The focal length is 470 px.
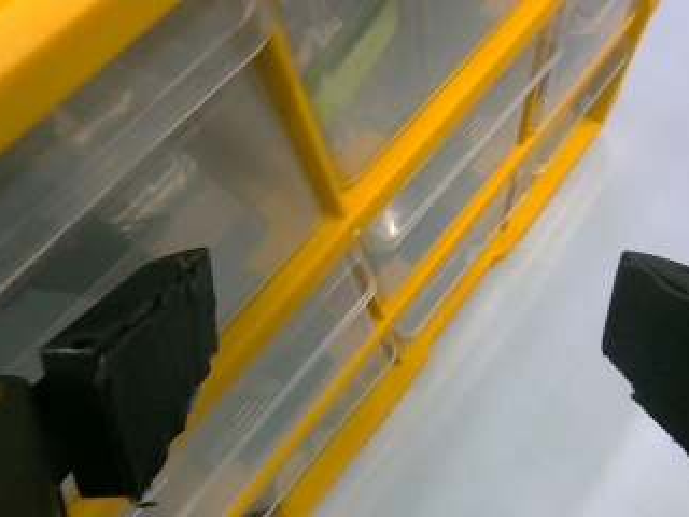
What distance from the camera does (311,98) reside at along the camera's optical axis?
10.8 centimetres

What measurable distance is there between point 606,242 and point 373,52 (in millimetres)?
293

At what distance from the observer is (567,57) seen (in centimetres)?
22.2

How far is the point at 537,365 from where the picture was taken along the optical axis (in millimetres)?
313

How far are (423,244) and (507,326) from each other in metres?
0.145

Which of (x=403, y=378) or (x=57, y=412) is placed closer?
(x=57, y=412)

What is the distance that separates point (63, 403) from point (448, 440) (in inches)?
11.09

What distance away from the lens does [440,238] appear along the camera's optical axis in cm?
23.1

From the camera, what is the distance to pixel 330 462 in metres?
0.290

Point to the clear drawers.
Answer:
[235, 203]

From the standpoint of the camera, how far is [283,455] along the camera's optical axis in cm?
21.0

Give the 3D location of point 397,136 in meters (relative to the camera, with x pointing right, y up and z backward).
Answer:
(0.017, 0.039, -0.148)

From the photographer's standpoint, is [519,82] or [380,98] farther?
[519,82]

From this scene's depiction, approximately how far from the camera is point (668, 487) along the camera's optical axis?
269 millimetres

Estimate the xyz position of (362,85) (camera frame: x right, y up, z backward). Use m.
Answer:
(0.005, 0.045, -0.122)

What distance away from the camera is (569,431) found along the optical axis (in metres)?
0.292

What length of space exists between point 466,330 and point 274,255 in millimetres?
235
